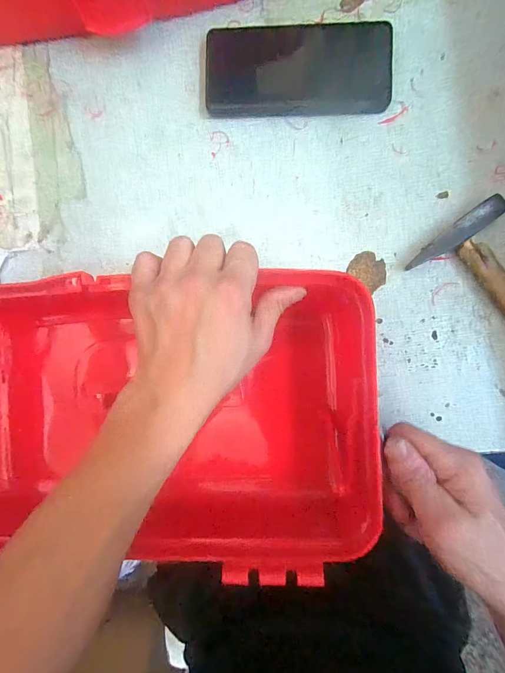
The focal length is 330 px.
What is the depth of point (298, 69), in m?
0.299
